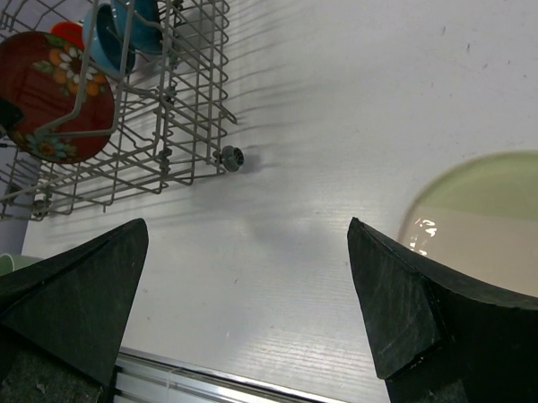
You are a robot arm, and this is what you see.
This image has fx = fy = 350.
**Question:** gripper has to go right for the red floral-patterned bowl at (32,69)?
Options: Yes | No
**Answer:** No

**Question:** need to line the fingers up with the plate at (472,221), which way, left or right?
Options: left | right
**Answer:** right

